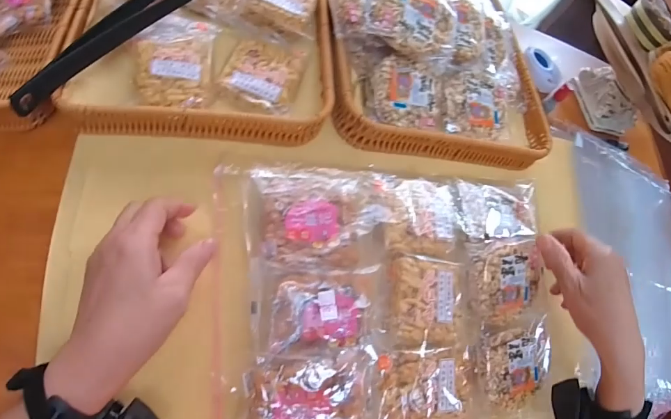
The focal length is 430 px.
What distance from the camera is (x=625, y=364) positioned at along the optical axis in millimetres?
276

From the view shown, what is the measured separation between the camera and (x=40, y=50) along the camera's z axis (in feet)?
1.12

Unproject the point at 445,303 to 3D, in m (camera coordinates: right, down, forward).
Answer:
(0.094, 0.077, 0.348)

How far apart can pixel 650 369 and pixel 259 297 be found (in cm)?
50.7

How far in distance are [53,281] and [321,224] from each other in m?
0.22

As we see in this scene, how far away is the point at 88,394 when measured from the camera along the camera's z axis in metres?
0.20

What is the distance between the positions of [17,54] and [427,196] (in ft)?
1.42

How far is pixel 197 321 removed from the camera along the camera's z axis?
1.011 ft

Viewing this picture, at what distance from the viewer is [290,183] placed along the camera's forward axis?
1.141 feet

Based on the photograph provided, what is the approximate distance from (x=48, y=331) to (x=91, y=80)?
0.750 feet

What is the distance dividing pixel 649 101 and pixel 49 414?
0.62 metres

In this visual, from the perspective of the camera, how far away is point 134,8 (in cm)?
31.8

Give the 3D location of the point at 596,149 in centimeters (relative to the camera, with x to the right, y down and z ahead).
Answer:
(34.4, -8.3, 48.2)

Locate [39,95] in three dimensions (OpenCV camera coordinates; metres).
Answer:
(-0.238, -0.099, 0.280)

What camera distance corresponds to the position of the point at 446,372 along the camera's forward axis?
12.80 inches

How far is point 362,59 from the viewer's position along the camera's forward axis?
40.9 centimetres

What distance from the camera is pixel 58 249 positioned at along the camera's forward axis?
285 mm

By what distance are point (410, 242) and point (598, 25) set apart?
392mm
